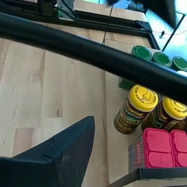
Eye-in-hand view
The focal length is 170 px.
Operator: what depth is the red tins at x=164, y=148 at
Answer in inches. Answer in a sentence.
Robot: I'd estimate 9.6 inches.
Operator: Would pixel x=78, y=126 be more than 3 inches from the camera in this shot? Write 1 for yes and 0 for no.
Robot: 1
Operator: Based on this photo, what's the distance between the red tins at x=164, y=148 and pixel x=78, y=126? Answer in inches. Tell me briefly.
Robot: Looks like 8.1 inches.
Operator: Tell me whether pixel x=46, y=12 is closer to the camera than pixel x=148, y=140. Write 1 for yes and 0 for no.
Robot: 0
Operator: Depth reading at pixel x=26, y=46? Answer in inches. Tell me briefly.
Robot: Maybe 19.7 inches.
Operator: Camera distance of pixel x=84, y=72? Answer in inches. Tell me briefly.
Robot: About 19.0 inches from the camera.
Operator: How far from the camera would you say pixel x=61, y=103 is? Answer in inches. Answer in a sentence.
Robot: Pixel x=61, y=103 sits about 16.3 inches away.
Operator: So is pixel x=168, y=169 further from the camera than 20 inches, would you say? Write 1 for yes and 0 for no.
Robot: 0
